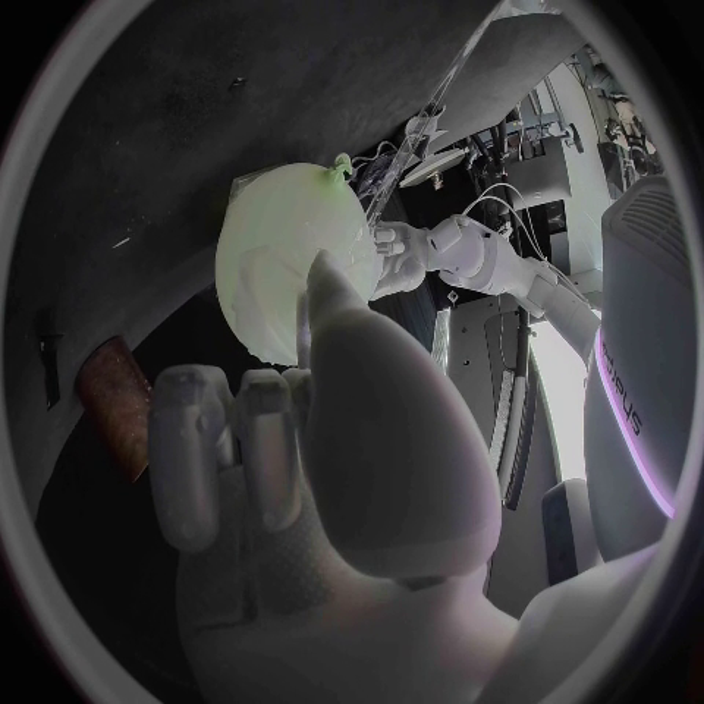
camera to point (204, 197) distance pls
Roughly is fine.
About 12 cm.
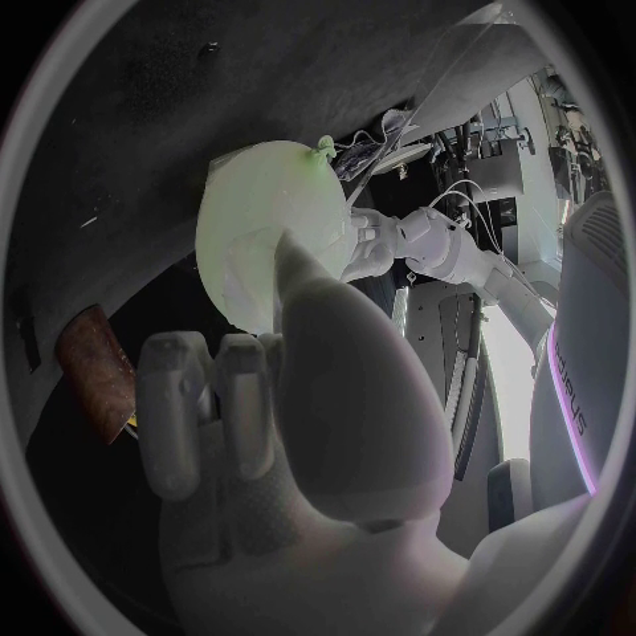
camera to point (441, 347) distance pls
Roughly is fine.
About 157 cm.
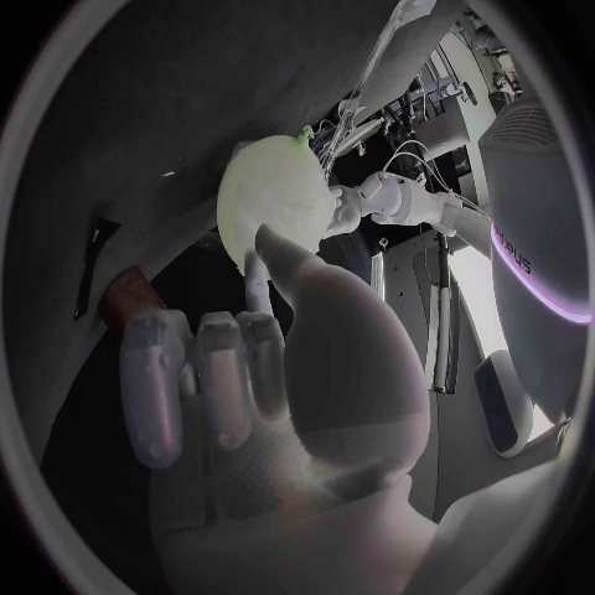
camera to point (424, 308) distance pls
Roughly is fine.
About 147 cm.
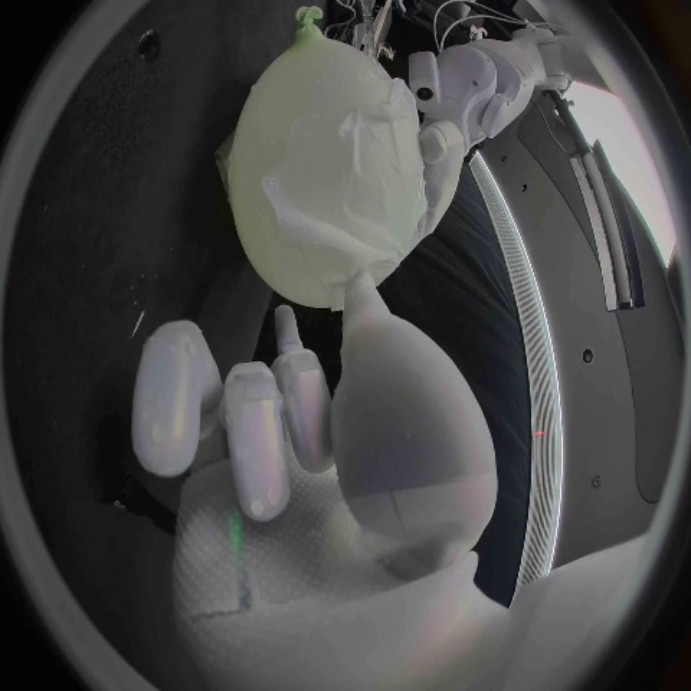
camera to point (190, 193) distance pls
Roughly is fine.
About 8 cm.
